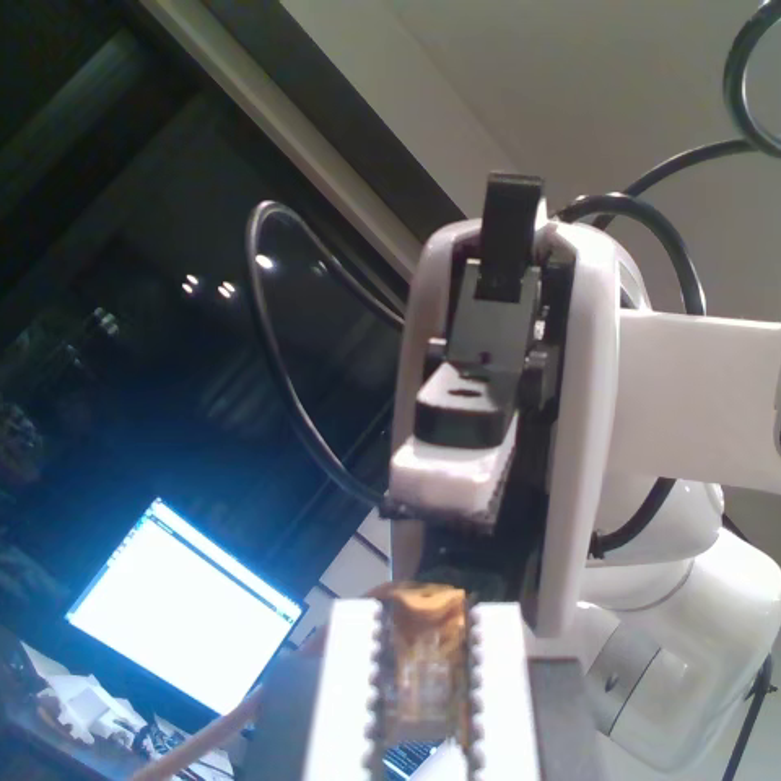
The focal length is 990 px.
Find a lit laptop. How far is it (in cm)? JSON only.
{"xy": [187, 610], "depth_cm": 203.5}
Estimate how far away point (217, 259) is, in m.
2.489
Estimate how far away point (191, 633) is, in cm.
204.6
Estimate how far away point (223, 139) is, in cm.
247.0
